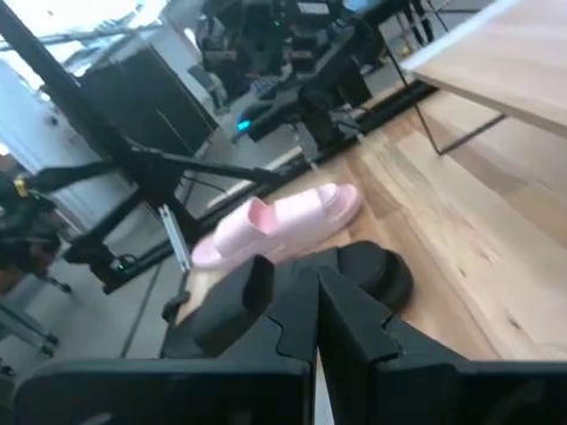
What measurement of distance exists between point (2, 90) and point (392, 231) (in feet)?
13.695

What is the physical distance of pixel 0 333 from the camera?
2.927 m

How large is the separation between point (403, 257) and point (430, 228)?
0.050 meters

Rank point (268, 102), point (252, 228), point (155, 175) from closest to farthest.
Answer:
1. point (252, 228)
2. point (155, 175)
3. point (268, 102)

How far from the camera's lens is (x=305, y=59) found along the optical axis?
2.107 ft

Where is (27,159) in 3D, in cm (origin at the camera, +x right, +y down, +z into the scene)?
(-240.0, -49.3, 353.7)

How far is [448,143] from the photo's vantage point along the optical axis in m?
0.573

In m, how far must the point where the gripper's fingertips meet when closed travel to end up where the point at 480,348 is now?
0.267

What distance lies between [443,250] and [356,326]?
380 millimetres

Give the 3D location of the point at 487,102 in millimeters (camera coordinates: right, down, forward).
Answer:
(160, -87, 302)

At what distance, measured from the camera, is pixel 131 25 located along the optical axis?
430.5cm

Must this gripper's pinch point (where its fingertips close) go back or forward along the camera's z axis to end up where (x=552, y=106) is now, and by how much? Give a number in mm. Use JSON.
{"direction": "forward", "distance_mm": 134}

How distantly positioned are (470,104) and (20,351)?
3746 mm

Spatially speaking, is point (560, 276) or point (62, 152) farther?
point (62, 152)

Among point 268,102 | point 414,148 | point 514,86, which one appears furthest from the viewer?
point 268,102

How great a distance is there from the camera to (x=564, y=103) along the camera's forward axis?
24.0 centimetres

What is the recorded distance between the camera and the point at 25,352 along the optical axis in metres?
3.123

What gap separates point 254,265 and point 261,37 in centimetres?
37.6

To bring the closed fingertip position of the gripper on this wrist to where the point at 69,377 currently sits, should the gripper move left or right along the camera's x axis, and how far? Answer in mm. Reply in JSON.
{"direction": "left", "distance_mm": 29}

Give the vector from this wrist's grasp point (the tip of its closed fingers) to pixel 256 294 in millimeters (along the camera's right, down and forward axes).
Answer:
(-38, 68, 299)

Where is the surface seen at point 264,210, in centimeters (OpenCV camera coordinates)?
(-3.1, -0.3, 59.7)

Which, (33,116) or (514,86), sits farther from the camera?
(33,116)

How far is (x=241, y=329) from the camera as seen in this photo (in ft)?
1.284

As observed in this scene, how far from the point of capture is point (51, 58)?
677 mm

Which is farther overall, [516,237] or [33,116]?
[33,116]

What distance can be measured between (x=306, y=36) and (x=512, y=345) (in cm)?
52.5

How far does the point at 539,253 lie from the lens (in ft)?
1.137
